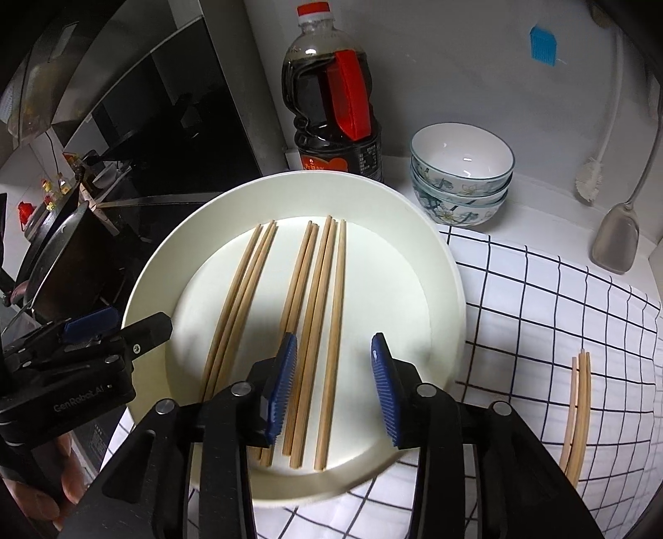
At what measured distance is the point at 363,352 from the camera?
19.3 centimetres

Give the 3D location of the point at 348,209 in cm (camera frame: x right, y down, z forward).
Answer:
(1.7, -6.3, 26.3)

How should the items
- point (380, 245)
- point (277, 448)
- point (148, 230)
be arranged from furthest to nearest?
point (148, 230)
point (380, 245)
point (277, 448)

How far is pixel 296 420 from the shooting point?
165mm

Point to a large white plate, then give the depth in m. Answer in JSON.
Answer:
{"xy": [432, 265], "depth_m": 0.188}

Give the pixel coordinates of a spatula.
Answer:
[615,236]

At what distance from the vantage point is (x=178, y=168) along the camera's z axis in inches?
14.90

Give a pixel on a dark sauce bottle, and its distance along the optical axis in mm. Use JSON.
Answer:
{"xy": [332, 107], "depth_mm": 222}

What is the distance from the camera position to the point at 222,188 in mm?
392

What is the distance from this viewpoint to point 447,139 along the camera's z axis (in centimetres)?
24.6

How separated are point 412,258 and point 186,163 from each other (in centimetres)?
39.1

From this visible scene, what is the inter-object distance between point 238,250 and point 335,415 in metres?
0.203

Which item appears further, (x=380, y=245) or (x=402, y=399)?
(x=380, y=245)

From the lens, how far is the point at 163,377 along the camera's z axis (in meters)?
0.195

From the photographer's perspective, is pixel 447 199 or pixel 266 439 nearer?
pixel 266 439

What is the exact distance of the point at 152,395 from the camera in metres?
0.165

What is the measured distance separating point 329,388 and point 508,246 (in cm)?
23.4

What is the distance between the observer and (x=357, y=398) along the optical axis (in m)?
0.172

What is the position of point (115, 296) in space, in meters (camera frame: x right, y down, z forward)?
(-0.290, 0.031, 0.251)
